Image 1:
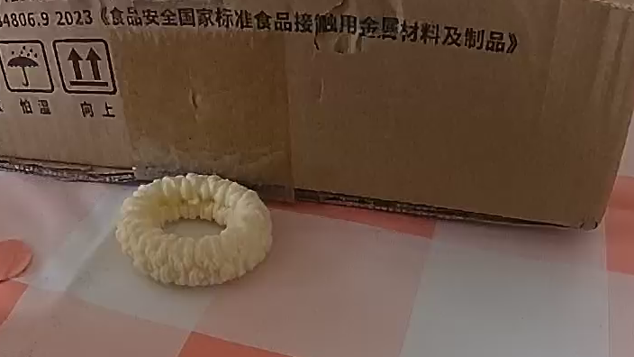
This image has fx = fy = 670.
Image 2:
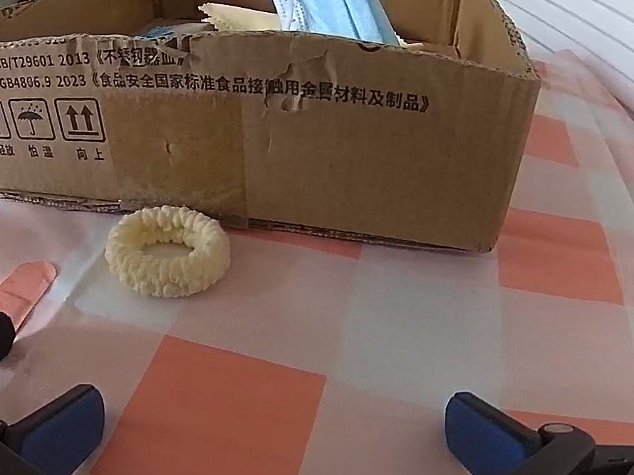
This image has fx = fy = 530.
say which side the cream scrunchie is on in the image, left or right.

Left.

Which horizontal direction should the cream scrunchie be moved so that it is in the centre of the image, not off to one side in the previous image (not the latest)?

Right.

